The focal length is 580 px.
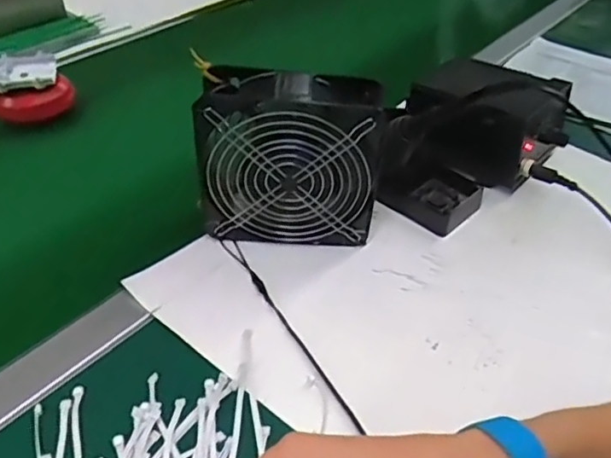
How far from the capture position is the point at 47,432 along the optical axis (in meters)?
0.404

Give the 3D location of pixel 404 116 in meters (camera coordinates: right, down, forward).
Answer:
(0.096, -0.109, 0.560)

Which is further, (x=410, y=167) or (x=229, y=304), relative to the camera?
(x=410, y=167)

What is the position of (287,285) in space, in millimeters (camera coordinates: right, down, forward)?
(-15, 47, 491)

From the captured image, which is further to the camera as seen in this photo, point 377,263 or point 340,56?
point 340,56

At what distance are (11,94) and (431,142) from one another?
0.460 meters

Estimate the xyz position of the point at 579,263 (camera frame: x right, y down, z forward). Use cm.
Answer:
(25.5, 3.2, 52.6)

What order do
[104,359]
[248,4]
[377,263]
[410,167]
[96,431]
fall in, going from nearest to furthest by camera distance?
[96,431]
[104,359]
[377,263]
[410,167]
[248,4]

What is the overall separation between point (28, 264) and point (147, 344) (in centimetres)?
36.0

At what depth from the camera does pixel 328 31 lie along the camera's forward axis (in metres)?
1.232

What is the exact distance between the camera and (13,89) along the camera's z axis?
0.660 m

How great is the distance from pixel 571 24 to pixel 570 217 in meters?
0.387

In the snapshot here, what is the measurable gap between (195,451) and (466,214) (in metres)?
0.329

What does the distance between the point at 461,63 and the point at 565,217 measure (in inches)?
8.72

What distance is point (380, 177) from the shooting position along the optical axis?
58.1 cm

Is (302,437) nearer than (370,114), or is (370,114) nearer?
(302,437)

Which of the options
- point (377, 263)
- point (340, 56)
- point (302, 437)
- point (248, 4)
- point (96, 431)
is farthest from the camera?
point (340, 56)

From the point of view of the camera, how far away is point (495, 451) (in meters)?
0.262

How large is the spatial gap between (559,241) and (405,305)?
0.564 feet

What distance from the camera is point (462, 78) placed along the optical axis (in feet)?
2.272

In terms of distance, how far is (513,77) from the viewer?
2.103 ft

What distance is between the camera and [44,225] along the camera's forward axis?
29.91 inches

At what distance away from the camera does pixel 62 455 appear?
0.392 metres
